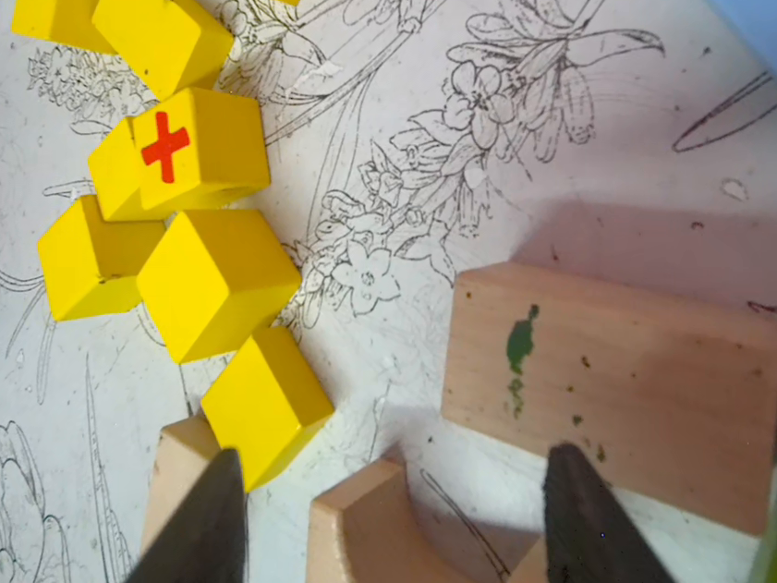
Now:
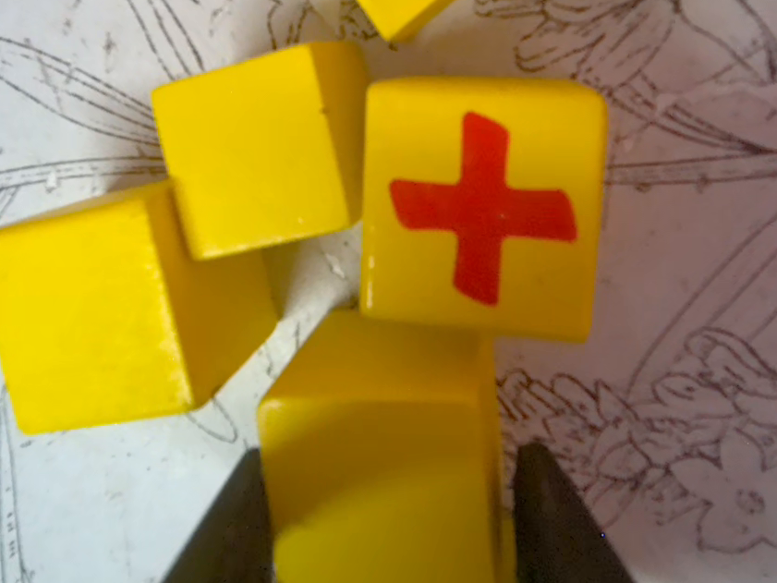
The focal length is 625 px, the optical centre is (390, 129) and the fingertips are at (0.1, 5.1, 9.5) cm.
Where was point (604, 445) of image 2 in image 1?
[305, 275]
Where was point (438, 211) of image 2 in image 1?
[153, 154]
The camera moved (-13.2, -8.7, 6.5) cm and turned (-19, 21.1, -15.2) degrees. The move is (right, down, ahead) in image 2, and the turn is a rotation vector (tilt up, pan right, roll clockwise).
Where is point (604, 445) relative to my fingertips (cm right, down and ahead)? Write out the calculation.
In image 1: (305, 275)
Lens distortion: small
Without the rotation = (305, 275) rotated by (19, -21.1, 15.2) degrees = (38, 6)
Parallax in x = 38 - 604 = -566 px
Pixels from centre = 38 - 390 = -352 px
Depth = (focal length · move right - pixels from centre · move ahead) / parallax = (625 · (-13.2) - (-352) · 6.5) / (-566) = (-8250 - (-2288)) / (-566) = -5962 / (-566) = 10.5 cm
Right of the camera ≈ 3.6 cm
Down from the camera ≈ 5.0 cm
Offset = (right, down, depth) - fingertips = (3.6, 5.0, 10.5) - (0.1, 5.1, 9.5) = (3.5, -0.1, 1.0) cm
Between the fingers? maybe
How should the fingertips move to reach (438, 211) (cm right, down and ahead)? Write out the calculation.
In image 1: (153, 154)
Lens distortion: small
Without the rotation = (153, 154) rotated by (19, -21.1, 15.2) degrees = (-166, -206)
Parallax in x = -166 - 438 = -604 px
Pixels from centre = -166 - 390 = -556 px
Depth = (focal length · move right - pixels from centre · move ahead) / parallax = (625 · (-13.2) - (-556) · 6.5) / (-604) = (-8250 - (-3614)) / (-604) = -4636 / (-604) = 7.7 cm
Right of the camera = (x - centre x) · depth / focal length = (438 - 390) · 7.7 / 625 = 0.6 cm
Down from the camera = (y - centre y) · depth / focal length = (211 - 129) · 7.7 / 625 = 1.0 cm
Offset = (right, down, depth) - fingertips = (0.6, 1.0, 7.7) - (0.1, 5.1, 9.5) = (0.5, -4.1, -1.8) cm
Between the fingers? no
